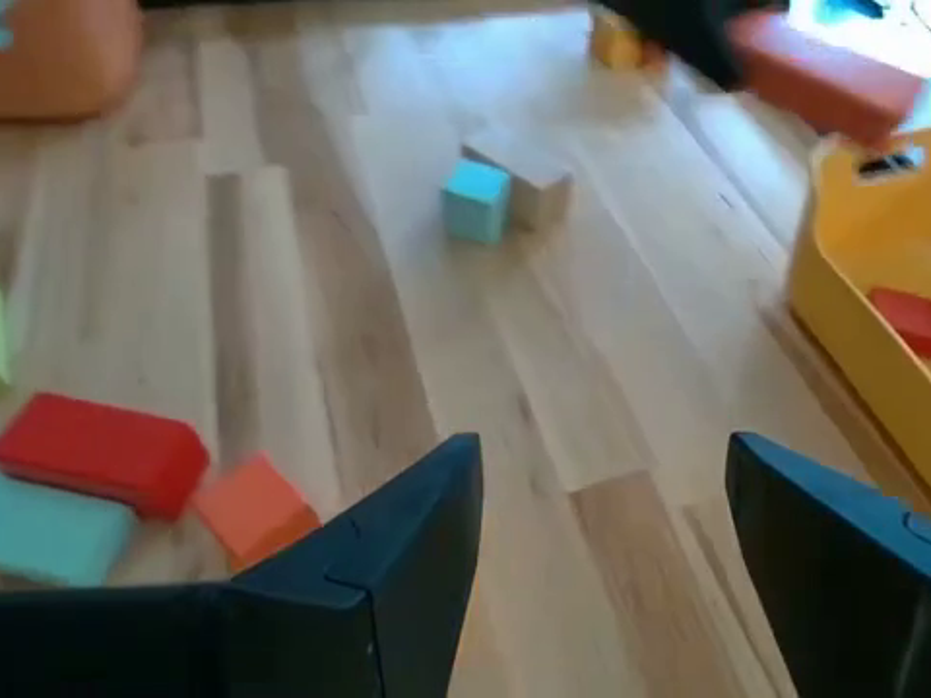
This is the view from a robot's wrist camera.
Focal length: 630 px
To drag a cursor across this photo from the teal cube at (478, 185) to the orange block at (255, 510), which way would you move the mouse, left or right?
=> left
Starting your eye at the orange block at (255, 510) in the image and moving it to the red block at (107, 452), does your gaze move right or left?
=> left
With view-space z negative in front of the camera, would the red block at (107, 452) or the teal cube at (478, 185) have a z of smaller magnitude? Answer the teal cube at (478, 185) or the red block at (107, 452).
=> the red block
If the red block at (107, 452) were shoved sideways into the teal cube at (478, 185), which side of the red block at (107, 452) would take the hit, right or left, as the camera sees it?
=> right
